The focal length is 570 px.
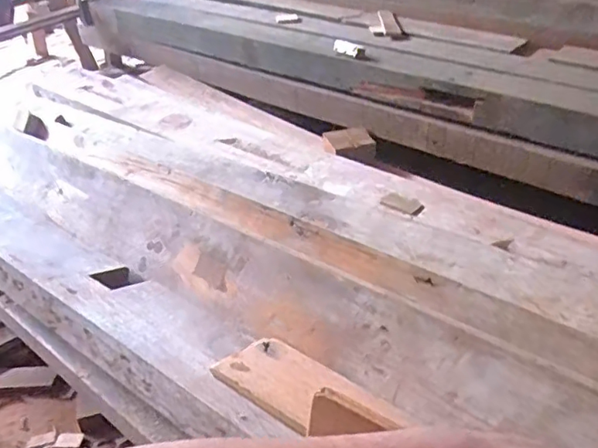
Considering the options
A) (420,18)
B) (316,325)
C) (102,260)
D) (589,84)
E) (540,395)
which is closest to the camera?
(540,395)

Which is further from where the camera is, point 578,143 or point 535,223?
point 578,143

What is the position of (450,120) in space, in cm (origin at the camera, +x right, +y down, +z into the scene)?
(31.1, -21.2, 116.3)

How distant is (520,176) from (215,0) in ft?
3.769

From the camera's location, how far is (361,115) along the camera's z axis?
1.303 metres

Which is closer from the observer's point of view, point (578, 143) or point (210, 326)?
point (210, 326)

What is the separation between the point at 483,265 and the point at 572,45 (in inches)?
29.70

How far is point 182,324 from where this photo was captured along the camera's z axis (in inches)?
28.65

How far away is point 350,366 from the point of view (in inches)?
25.69

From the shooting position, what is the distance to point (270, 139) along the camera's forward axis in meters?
1.209

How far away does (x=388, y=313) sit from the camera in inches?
25.13

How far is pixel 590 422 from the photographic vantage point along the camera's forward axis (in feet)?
1.696

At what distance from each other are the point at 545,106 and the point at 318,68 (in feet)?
1.823

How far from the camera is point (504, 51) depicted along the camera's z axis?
1237 mm

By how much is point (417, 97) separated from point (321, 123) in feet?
0.924

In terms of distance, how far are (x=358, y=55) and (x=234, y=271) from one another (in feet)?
2.325

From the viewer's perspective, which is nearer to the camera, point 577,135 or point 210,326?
point 210,326

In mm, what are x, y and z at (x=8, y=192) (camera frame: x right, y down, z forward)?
(-541, -58, 1058)

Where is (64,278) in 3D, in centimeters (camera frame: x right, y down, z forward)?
(-31.9, 7.4, 77.2)

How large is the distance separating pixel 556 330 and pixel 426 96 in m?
0.681

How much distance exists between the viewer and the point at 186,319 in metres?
0.743

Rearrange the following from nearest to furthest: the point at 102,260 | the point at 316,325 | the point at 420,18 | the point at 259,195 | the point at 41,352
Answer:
the point at 316,325
the point at 41,352
the point at 102,260
the point at 259,195
the point at 420,18

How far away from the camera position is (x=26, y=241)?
2.898ft
